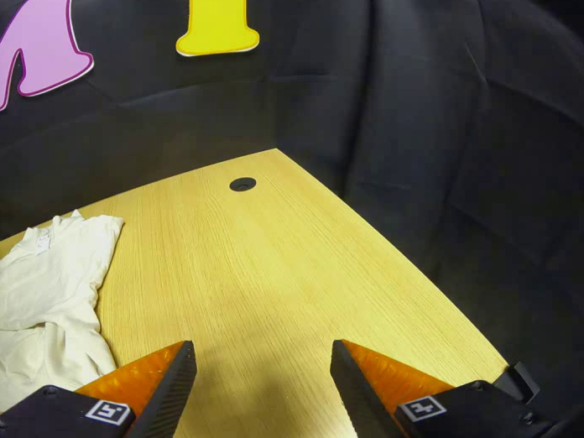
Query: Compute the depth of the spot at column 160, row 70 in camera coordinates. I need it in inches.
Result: 15.4 inches
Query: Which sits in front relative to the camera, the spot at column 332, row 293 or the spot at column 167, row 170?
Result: the spot at column 332, row 293
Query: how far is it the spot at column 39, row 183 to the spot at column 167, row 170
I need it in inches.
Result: 12.4 inches
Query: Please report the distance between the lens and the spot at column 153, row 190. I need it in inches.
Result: 21.3 inches
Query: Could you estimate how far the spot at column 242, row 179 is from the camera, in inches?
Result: 21.4 inches
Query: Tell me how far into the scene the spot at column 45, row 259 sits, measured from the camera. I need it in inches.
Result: 13.6 inches
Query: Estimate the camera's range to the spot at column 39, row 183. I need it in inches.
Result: 15.3 inches
